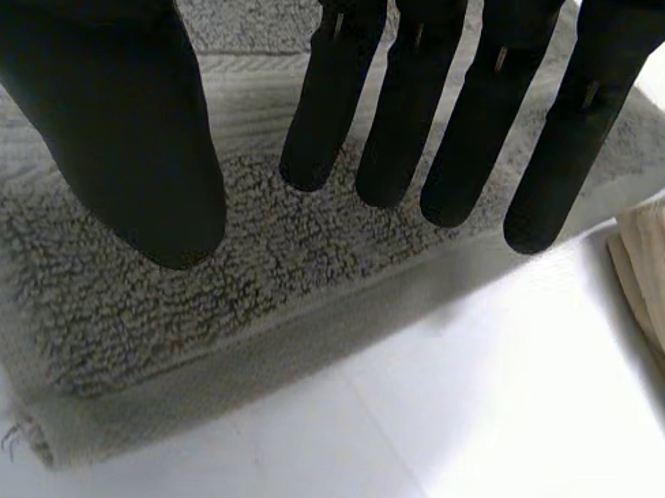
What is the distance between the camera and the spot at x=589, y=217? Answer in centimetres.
I'd say 25.1 cm.

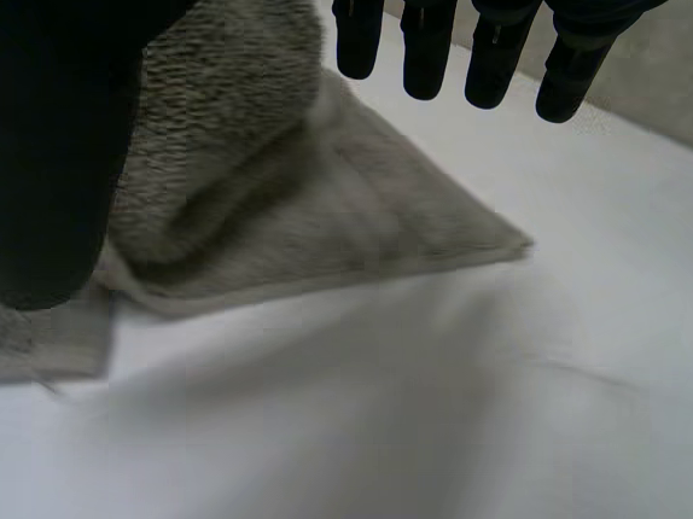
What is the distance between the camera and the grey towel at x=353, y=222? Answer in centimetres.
I'd say 23.8 cm.

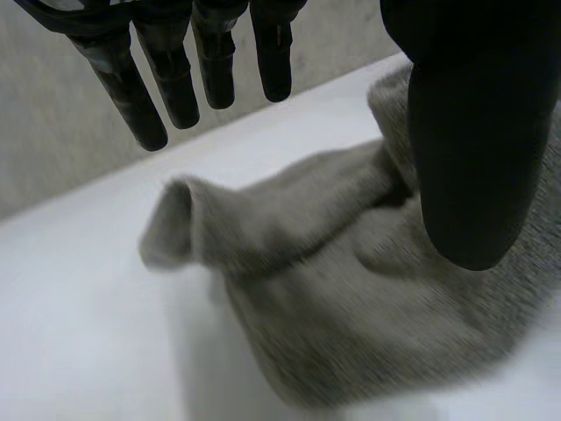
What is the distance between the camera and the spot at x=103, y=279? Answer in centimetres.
I'd say 33.3 cm.

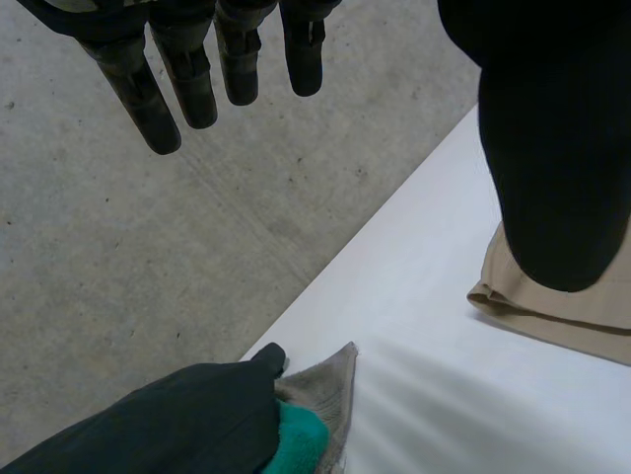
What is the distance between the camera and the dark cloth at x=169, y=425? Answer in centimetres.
I'd say 28.1 cm.

